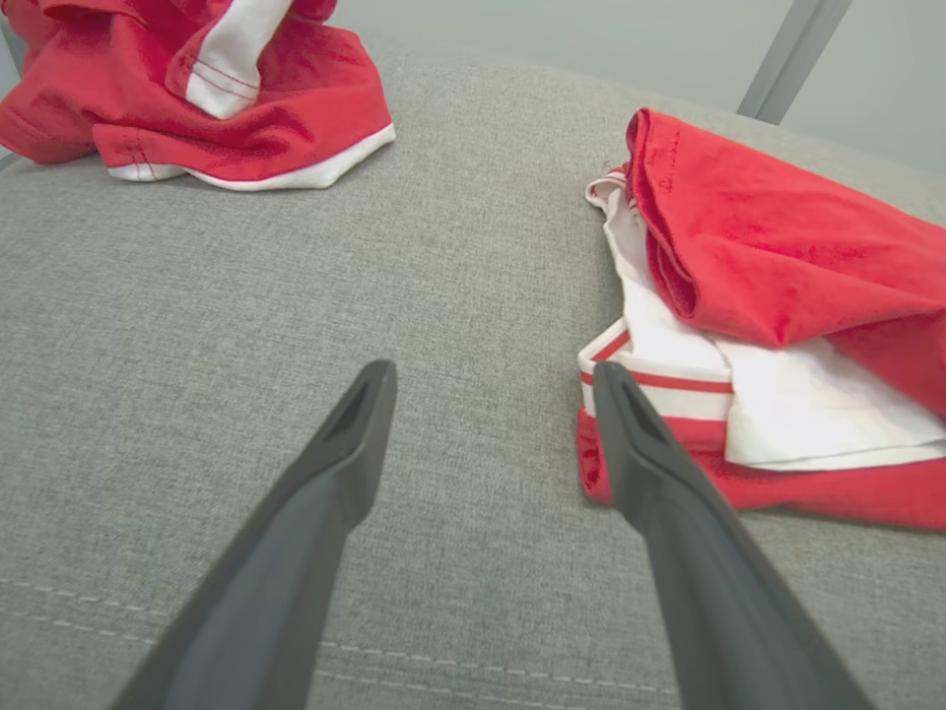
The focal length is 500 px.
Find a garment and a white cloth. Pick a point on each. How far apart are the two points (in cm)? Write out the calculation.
Garment: at (219, 89), depth ≈ 20.1 cm
White cloth: at (819, 417), depth ≈ 16.5 cm
Offset in the image plane ≈ 25.8 cm
Depth offset = 20.1 - 16.5 = 3.6 cm
Distance = √(offset in the image plane² + depth offset²) = √(25.8² + 3.6²) = 26.0 cm
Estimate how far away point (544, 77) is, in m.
0.38
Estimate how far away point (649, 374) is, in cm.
14.9
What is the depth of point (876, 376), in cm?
18.4
